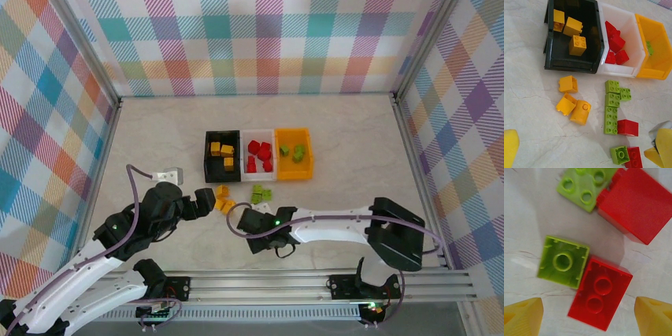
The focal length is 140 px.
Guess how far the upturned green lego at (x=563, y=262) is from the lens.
11.3 centimeters
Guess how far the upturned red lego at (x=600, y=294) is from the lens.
10.1 centimeters
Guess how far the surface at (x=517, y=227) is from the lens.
11.7 centimeters
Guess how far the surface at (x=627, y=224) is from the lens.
8.2 centimeters
